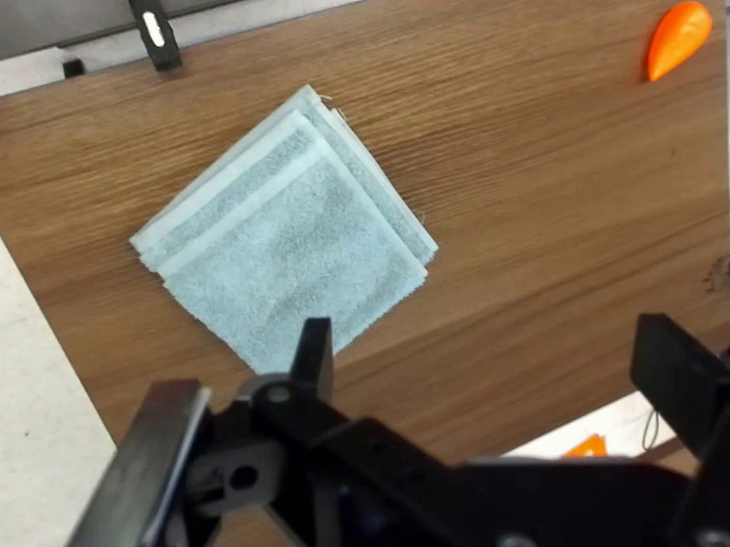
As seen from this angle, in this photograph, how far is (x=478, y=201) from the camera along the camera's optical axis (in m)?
0.475

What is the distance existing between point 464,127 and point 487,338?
0.644 feet

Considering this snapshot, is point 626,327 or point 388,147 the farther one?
point 626,327

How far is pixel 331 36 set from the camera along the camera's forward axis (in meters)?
0.407

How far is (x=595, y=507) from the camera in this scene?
0.265 ft

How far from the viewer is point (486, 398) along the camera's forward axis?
540 mm

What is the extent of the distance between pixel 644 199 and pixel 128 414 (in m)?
0.493

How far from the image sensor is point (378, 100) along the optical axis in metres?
0.428

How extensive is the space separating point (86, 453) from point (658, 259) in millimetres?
1087

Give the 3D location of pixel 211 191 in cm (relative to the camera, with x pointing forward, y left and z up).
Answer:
(41.4, 11.1, 6.0)

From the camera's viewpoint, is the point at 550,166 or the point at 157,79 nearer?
the point at 157,79

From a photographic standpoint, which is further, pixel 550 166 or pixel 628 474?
pixel 550 166

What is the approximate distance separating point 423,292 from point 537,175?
14.4cm

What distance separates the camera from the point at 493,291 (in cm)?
50.5

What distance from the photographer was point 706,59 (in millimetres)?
490

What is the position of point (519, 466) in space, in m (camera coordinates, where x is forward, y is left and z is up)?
(0.090, -0.025, -0.032)

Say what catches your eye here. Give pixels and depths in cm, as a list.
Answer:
- brown worktop (553,191): 49.0 cm
- cloth (294,235): 44.0 cm

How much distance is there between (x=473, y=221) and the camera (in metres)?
0.479
